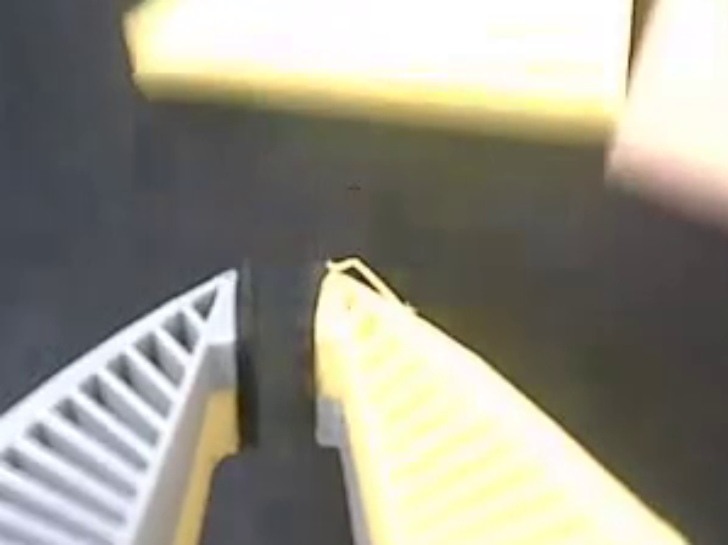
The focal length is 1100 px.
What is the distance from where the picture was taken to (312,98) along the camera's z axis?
15.4 centimetres

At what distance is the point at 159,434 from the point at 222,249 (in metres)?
0.053

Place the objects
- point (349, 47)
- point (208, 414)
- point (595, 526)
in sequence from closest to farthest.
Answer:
point (595, 526) < point (208, 414) < point (349, 47)

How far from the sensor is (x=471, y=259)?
151mm

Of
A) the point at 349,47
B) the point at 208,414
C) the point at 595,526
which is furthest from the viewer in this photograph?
the point at 349,47

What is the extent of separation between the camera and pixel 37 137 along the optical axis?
0.155 metres

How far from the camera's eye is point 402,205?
0.152 m

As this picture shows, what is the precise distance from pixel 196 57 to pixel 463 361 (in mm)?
64

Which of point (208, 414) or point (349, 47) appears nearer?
point (208, 414)

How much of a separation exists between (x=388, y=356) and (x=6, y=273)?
0.214 feet

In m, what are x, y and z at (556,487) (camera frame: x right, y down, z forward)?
(0.016, 0.017, 0.095)

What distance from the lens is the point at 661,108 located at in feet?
0.479

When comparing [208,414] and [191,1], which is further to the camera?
[191,1]

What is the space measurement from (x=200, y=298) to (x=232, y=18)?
0.046 metres

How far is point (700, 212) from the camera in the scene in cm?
15.1

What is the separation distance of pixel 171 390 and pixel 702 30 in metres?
0.086

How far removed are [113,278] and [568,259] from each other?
6.2 cm

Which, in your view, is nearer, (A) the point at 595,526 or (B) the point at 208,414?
(A) the point at 595,526

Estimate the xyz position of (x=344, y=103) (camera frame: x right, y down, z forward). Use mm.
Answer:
(-3, -24, 154)

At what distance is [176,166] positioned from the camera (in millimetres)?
154

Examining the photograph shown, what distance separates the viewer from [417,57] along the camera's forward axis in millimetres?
147

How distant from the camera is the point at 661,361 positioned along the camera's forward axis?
0.149 meters

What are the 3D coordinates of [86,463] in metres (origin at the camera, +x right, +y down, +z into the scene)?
(-0.024, 0.017, 0.099)
